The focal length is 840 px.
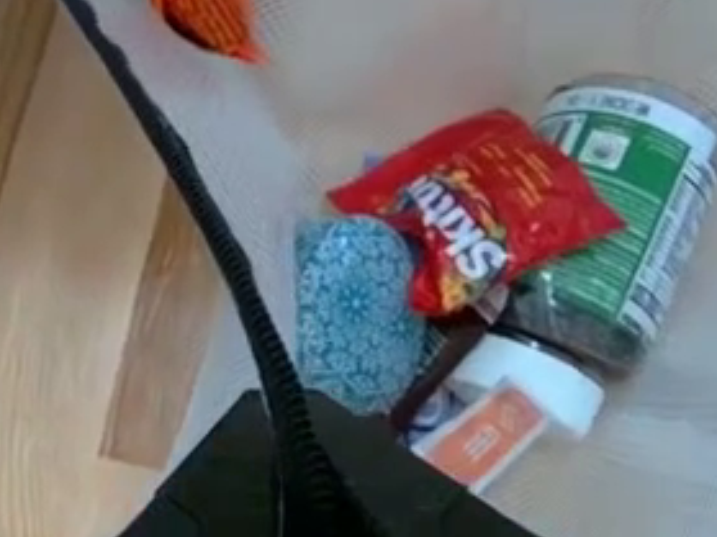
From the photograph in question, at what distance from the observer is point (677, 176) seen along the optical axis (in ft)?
0.93

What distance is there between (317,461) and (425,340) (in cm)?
18.9

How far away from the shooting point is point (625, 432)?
0.32 m

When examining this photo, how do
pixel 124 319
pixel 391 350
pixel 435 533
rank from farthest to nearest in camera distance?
pixel 124 319
pixel 391 350
pixel 435 533

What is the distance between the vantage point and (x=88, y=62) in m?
0.35

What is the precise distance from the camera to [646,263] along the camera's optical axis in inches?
10.78

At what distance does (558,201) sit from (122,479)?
0.606 ft

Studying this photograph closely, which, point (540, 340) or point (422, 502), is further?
point (540, 340)

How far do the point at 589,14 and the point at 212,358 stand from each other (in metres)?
0.21

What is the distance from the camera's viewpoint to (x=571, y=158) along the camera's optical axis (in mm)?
285

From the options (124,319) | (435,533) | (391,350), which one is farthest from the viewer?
(124,319)

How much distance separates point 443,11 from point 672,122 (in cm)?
11.7

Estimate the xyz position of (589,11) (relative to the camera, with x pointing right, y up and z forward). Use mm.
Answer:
(93, 106, 366)

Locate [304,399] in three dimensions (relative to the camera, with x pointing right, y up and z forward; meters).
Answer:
(-0.007, -0.016, 0.101)

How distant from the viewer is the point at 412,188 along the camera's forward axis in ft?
0.94

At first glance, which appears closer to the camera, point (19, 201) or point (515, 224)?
point (515, 224)

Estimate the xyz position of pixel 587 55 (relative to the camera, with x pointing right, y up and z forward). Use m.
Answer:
(0.091, 0.087, 0.361)

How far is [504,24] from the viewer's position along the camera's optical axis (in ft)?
1.19

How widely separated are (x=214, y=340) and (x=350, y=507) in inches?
9.97

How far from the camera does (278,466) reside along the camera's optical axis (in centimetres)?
8.2

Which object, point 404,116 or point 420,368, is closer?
point 420,368

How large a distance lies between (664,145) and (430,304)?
9.1 cm

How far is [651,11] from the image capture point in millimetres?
367
